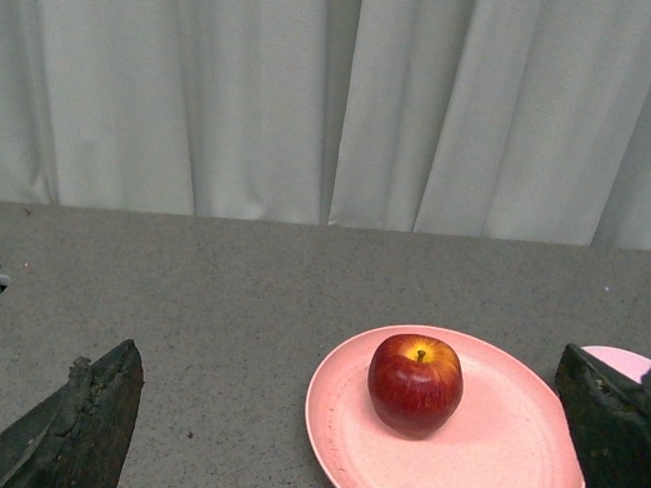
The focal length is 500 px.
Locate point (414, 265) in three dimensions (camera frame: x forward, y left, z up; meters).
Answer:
(0.676, -0.118, -0.030)

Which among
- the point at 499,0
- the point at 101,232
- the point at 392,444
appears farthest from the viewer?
the point at 101,232

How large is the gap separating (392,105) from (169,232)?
352 mm

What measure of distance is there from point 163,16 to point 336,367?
1.542 feet

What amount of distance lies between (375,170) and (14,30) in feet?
1.677

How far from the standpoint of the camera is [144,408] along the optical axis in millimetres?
431

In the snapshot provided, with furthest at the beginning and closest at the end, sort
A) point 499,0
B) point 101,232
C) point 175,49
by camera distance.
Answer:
point 101,232, point 175,49, point 499,0

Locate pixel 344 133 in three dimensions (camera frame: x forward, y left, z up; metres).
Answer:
(0.666, -0.024, 0.145)

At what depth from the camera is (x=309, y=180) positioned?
0.720 meters

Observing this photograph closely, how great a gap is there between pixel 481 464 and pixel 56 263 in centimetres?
54.0

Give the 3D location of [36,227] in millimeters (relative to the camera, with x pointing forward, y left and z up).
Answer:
(688, 411, 24)

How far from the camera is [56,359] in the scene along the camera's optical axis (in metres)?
0.474

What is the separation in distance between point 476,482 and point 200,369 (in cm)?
26.6

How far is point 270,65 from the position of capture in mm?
639

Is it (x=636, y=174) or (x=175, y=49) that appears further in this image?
(x=636, y=174)

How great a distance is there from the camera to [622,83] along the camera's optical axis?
0.644 m

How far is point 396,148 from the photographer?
2.278 ft

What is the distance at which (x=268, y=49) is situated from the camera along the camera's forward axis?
628 mm

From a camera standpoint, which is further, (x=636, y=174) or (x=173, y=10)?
(x=636, y=174)

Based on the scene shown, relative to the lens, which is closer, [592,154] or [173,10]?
[173,10]

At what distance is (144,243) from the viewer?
0.673 m

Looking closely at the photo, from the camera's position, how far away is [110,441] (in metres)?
0.082

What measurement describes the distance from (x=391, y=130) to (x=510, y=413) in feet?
1.256
